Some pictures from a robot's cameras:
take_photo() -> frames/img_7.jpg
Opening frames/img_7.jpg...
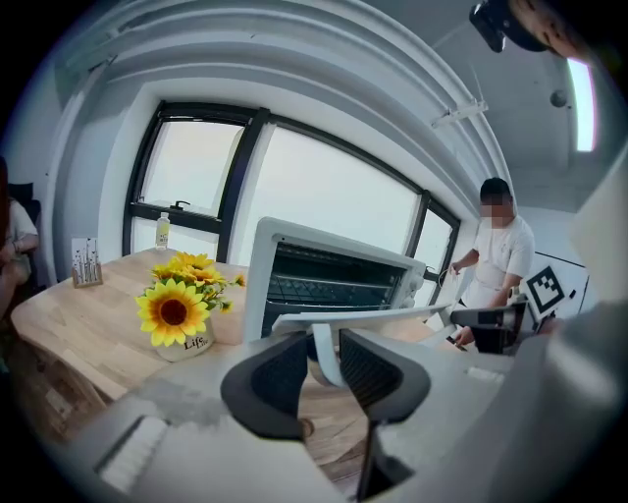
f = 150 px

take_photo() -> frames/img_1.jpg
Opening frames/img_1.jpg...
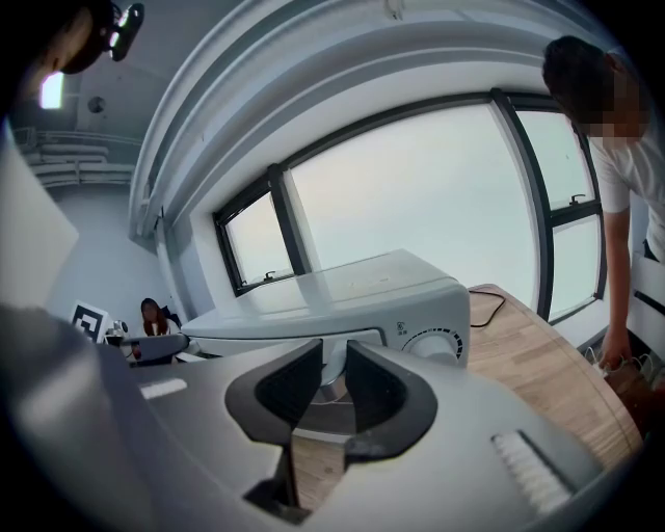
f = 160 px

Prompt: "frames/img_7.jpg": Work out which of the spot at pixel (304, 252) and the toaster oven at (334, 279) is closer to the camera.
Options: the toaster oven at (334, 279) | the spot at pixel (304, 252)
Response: the spot at pixel (304, 252)

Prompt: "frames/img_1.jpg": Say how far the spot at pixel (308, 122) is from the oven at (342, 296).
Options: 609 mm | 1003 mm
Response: 1003 mm

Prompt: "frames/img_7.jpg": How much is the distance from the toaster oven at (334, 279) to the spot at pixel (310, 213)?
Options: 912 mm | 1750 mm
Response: 912 mm

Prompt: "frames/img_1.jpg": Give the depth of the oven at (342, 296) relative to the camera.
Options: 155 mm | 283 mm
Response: 155 mm

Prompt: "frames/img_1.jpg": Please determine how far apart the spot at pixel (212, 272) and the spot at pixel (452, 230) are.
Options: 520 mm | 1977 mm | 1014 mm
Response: 1977 mm

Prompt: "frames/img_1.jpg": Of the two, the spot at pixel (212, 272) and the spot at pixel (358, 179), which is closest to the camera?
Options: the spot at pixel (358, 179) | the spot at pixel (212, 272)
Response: the spot at pixel (358, 179)

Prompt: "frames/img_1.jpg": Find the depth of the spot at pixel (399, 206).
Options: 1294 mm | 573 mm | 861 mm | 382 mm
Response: 861 mm

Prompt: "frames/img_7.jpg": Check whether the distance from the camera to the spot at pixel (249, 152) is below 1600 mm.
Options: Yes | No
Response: Yes

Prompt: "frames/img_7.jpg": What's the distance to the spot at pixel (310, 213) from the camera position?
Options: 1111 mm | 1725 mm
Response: 1111 mm

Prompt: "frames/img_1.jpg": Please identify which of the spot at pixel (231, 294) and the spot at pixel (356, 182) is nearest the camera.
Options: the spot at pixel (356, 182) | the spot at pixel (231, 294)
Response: the spot at pixel (356, 182)

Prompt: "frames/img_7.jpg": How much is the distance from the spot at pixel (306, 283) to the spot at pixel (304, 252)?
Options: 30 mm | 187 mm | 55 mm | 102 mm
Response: 55 mm

